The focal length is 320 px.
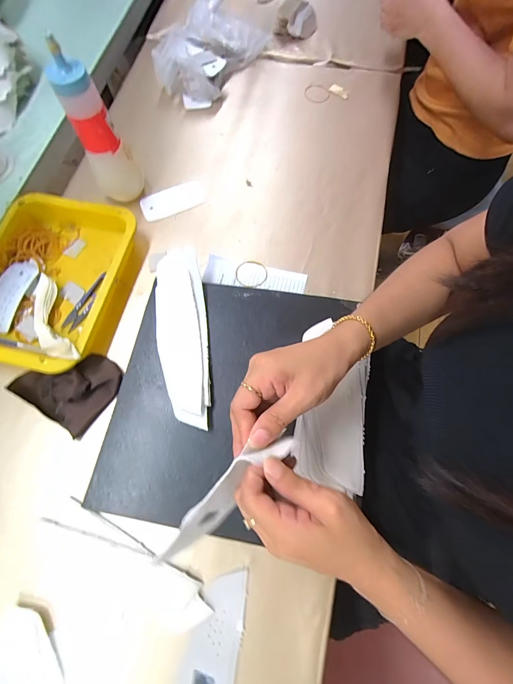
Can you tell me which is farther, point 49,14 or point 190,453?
point 49,14

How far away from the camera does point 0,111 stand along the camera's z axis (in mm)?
530

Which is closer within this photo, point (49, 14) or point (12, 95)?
point (12, 95)

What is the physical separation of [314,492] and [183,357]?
0.229 metres

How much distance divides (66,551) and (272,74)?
0.832 metres

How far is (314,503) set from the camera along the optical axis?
22.9 cm

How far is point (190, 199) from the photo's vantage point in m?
0.520

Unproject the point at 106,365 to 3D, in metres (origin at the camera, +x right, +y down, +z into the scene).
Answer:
(-0.200, 0.031, 0.424)

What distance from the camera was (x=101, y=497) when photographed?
0.356 metres

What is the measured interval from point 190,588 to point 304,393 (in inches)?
10.34

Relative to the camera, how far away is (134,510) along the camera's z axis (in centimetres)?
35.4

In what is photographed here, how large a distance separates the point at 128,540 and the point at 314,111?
0.742m

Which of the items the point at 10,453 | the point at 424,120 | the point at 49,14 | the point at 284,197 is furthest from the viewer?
the point at 49,14

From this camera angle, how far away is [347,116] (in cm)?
58.8

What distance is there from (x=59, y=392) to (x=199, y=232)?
30.2cm

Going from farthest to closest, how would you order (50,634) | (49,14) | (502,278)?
(49,14)
(50,634)
(502,278)

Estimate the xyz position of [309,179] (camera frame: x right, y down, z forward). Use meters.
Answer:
(0.091, -0.280, 0.546)

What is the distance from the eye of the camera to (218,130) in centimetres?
57.2

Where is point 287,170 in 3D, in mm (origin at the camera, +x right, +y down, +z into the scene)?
(53, -296, 547)

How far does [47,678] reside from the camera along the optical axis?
1.026 ft

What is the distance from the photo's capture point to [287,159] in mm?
555

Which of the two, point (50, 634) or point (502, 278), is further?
point (50, 634)

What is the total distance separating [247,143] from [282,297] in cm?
32.2
